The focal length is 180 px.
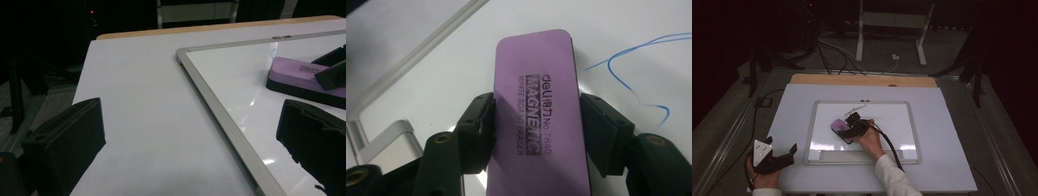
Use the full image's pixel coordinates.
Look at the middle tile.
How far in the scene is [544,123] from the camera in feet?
0.27

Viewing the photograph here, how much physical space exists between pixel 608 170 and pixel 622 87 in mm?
72

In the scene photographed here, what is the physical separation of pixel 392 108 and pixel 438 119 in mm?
54

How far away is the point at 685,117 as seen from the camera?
0.11 metres

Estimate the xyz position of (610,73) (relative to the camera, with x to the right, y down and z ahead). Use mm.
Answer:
(66, -18, 126)

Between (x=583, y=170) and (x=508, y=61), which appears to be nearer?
(x=583, y=170)

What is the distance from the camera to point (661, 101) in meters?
0.11

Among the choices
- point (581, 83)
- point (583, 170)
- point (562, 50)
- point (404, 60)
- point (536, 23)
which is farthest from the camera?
point (404, 60)

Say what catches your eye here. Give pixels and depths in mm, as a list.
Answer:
- whiteboard [631, 61]: 126 mm
- purple eraser [538, 101]: 87 mm

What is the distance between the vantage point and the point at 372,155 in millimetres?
140

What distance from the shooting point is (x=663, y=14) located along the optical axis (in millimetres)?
133

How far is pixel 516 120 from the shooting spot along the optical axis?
86 millimetres

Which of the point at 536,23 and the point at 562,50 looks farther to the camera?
the point at 536,23

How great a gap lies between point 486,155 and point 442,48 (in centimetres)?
14.0

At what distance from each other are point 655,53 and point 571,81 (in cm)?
8.2

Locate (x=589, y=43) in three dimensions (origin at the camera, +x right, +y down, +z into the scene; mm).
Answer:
(56, -43, 139)

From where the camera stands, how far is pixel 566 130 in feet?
0.26

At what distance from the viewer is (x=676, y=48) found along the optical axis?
122mm
